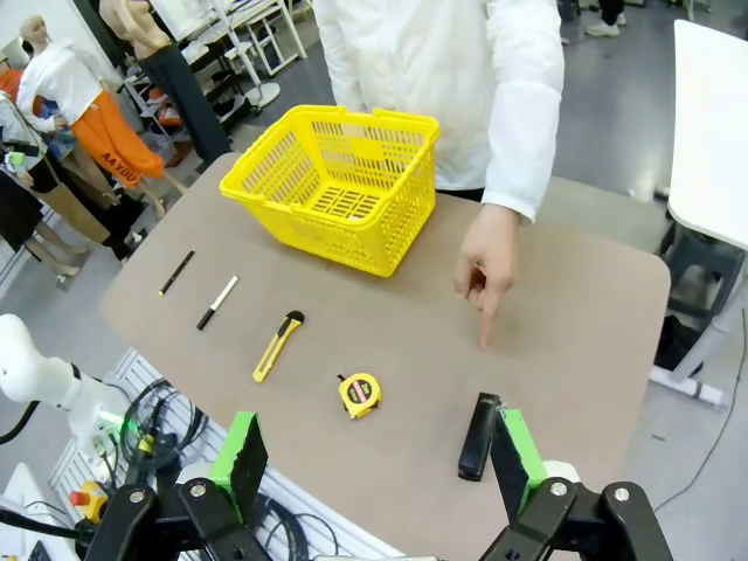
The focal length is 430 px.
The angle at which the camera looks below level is 52°.
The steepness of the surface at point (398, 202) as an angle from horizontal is 75°.
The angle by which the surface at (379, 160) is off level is 84°.
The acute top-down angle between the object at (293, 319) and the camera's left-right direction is 59°.
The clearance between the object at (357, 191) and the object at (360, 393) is 0.157 metres.
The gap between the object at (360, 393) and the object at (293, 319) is 0.131 metres.
